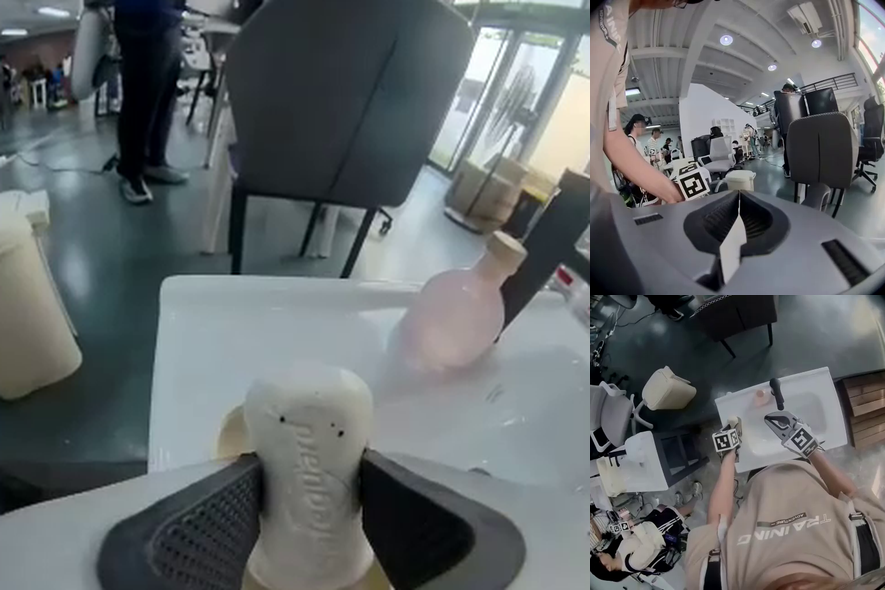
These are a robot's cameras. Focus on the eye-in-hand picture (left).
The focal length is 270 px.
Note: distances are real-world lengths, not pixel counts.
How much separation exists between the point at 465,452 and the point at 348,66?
0.514m

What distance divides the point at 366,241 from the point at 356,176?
95.1cm

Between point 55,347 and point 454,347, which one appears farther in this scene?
point 55,347

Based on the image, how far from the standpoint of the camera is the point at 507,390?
22.2cm

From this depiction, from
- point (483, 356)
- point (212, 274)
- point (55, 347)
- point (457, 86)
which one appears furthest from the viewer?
point (212, 274)

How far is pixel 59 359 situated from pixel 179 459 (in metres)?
0.638

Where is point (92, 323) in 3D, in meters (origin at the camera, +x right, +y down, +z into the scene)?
(-0.584, 0.072, 0.690)

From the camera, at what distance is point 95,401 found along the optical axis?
535 millimetres

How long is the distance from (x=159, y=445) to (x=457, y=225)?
8.274ft

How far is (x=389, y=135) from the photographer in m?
0.468

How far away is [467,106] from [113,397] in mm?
4638

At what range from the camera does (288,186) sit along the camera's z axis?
1.728ft

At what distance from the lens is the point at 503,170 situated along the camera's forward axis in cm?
216.1

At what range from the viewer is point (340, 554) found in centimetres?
7.6

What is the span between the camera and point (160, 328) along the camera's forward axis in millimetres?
170

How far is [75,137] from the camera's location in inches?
77.70

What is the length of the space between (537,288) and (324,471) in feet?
0.837

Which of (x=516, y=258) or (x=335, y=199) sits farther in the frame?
(x=335, y=199)

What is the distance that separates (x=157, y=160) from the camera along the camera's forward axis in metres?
1.365

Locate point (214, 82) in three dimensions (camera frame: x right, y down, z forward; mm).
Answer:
(-839, -2216, 2461)

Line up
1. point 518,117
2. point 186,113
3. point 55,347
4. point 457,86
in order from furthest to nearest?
point 186,113, point 518,117, point 55,347, point 457,86

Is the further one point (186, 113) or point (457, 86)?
point (186, 113)

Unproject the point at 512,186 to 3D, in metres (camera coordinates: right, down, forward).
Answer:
(2.069, -1.082, 2.165)
